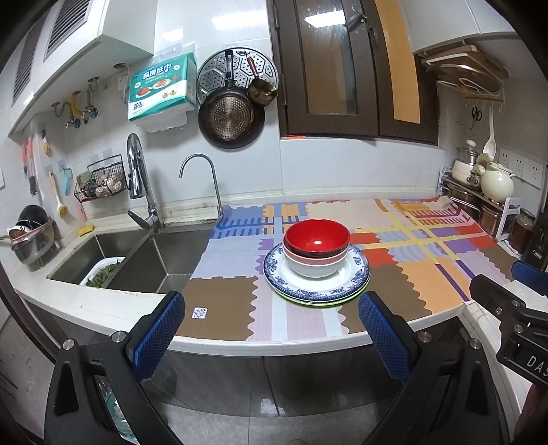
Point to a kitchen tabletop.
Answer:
(212, 342)

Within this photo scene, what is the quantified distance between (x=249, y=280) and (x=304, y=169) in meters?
0.474

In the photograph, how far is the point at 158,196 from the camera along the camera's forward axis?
77.2 centimetres

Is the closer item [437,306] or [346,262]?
[437,306]

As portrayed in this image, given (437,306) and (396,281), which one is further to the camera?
(396,281)

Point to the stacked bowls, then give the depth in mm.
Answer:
[317,255], 339 mm

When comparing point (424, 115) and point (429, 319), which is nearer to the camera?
point (429, 319)

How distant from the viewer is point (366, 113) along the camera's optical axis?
0.591 metres

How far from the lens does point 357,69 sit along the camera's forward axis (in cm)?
51.8

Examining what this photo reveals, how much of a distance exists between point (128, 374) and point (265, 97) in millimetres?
689

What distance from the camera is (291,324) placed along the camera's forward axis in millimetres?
321

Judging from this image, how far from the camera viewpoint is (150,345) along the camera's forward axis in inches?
2.56

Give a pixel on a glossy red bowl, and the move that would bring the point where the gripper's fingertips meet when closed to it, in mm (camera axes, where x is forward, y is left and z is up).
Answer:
(317,236), offset (304, -96, 27)

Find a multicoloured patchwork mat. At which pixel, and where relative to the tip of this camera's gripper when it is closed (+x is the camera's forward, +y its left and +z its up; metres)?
[411, 274], offset (0.254, -0.309, -0.057)

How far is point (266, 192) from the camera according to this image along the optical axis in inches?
30.40

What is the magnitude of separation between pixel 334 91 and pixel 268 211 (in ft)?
1.736

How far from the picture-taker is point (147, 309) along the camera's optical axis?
360 mm

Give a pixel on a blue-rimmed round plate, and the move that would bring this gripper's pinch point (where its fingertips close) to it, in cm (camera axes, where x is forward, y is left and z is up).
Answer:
[319,286], offset (24.4, -8.8, -6.4)

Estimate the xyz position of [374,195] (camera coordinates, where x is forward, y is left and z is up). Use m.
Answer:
(0.753, -0.405, 0.149)

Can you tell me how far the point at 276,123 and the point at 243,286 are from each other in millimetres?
541

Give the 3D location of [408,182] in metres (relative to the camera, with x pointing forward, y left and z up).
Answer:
(0.736, -0.578, 0.214)

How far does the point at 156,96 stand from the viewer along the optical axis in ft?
1.584

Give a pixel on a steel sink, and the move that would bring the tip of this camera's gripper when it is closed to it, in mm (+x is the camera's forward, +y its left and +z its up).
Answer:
(137, 260), offset (482, 458, -60)
